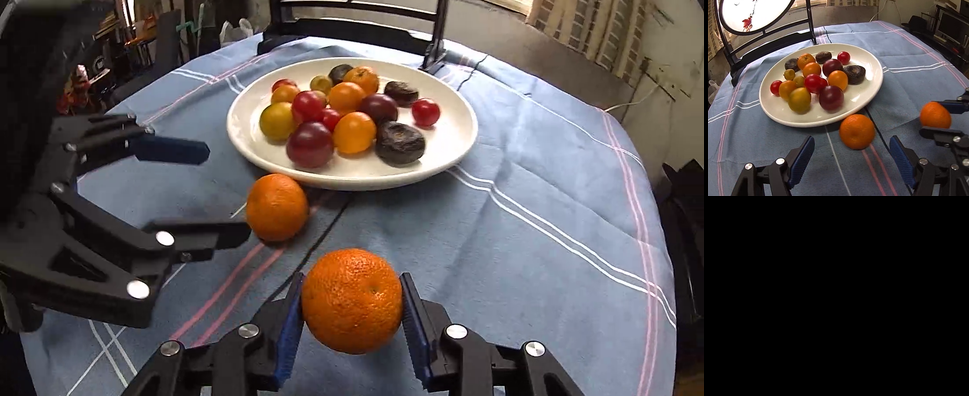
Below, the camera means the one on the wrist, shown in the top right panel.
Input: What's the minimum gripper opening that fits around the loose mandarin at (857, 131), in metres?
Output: 0.044 metres wide.
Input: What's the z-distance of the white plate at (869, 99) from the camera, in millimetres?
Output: It's about 166 millimetres away.
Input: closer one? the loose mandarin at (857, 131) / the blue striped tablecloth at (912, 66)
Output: The loose mandarin, I think.
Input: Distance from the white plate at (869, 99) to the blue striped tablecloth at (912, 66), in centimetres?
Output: My estimate is 21.3 centimetres.
